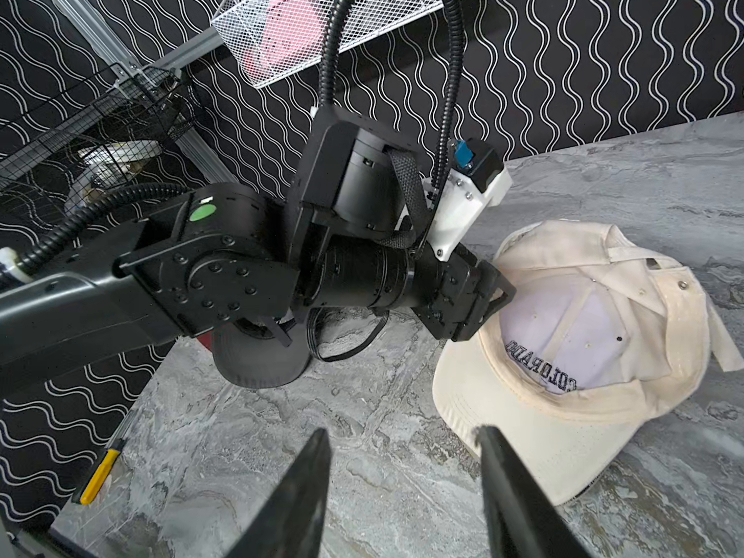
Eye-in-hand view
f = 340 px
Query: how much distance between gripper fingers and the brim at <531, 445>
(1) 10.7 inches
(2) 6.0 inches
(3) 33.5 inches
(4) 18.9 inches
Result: (1)
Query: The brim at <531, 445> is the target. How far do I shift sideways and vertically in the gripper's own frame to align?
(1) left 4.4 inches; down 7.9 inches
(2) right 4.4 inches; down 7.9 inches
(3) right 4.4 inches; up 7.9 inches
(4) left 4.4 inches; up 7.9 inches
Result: (2)
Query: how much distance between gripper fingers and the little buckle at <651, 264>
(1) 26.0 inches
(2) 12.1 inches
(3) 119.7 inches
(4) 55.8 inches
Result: (2)
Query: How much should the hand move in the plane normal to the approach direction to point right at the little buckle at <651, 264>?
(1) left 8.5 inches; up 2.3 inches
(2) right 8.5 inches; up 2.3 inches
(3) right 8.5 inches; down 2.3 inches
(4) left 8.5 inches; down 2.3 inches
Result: (3)
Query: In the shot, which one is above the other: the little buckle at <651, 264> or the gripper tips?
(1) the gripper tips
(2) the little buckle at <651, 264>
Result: (2)
